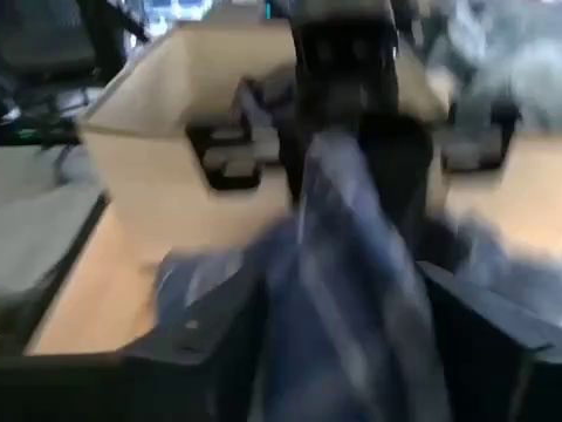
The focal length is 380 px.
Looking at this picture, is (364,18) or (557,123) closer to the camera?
(364,18)

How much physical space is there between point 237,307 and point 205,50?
1.815 feet

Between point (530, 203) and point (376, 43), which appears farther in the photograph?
point (530, 203)

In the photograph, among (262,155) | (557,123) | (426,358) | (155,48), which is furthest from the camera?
(155,48)

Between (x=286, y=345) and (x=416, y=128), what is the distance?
5.16 inches

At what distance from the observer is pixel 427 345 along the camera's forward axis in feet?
0.271

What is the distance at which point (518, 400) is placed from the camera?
0.190 ft

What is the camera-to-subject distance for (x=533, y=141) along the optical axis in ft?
1.030

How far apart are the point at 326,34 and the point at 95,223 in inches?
19.06

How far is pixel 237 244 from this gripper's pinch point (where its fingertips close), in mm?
334

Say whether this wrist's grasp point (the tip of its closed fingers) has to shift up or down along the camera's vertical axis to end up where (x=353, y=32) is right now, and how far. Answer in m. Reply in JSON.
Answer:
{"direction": "up", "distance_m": 0.106}

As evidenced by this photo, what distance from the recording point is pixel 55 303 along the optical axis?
0.460 metres

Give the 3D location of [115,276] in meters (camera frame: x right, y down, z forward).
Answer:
(-0.205, 0.081, 0.488)

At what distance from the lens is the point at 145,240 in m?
0.438

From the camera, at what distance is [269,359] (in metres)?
0.092

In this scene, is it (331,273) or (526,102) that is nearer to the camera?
(331,273)

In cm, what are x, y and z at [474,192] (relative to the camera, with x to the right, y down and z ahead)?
(19.1, -1.8, 35.8)

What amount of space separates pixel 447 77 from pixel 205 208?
32.0cm

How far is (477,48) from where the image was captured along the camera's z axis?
1.419ft

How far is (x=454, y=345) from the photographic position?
7.7 cm

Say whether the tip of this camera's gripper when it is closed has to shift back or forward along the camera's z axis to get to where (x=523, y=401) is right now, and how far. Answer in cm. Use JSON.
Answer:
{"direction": "back", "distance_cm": 5.1}

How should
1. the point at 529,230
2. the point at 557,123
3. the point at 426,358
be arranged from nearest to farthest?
the point at 426,358 → the point at 557,123 → the point at 529,230

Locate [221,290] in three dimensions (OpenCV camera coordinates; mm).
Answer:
(-13, 18, 86)

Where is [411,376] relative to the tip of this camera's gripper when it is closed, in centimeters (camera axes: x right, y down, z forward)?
(0.9, 1.8, -2.8)

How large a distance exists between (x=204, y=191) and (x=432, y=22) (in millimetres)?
371

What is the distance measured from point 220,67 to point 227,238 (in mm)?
284

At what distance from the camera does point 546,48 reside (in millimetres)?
348
